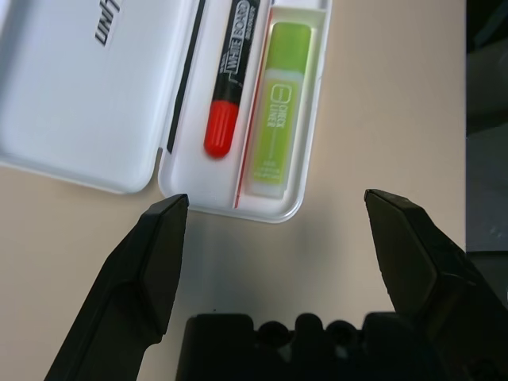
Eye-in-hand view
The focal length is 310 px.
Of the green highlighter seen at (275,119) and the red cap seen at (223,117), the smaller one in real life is the red cap.
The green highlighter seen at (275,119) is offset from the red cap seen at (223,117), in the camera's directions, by 32 mm to the right, 1 mm down and 4 mm forward.
